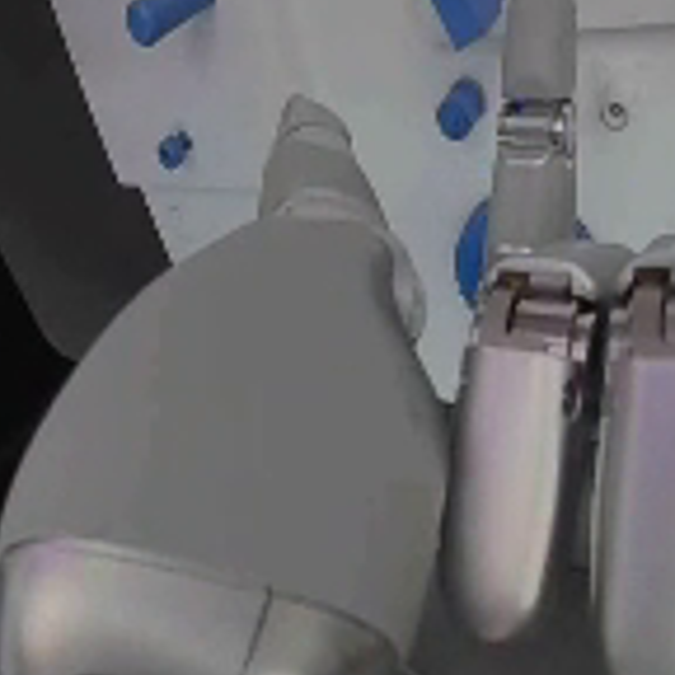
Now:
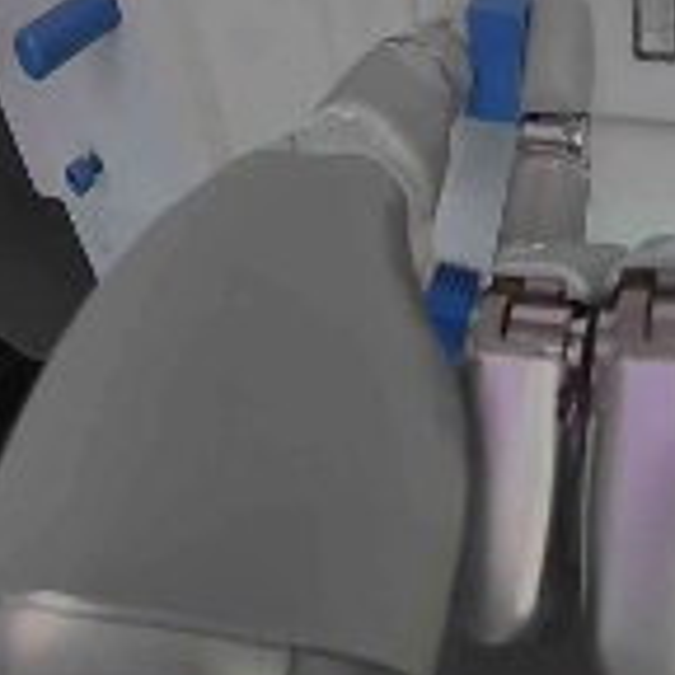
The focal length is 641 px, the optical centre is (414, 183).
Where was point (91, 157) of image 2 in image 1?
[180, 134]
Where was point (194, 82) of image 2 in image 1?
[284, 47]
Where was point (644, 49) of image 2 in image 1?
out of view
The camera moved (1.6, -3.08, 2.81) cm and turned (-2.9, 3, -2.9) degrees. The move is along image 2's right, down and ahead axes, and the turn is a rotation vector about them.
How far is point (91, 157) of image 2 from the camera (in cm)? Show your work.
In image 1: (180, 134)
Lens distortion: too large to triangulate
Estimated depth ~ 26.4 cm
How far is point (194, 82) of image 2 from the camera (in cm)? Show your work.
In image 1: (284, 47)
Lens distortion: too large to triangulate
Estimated depth ~ 22.5 cm
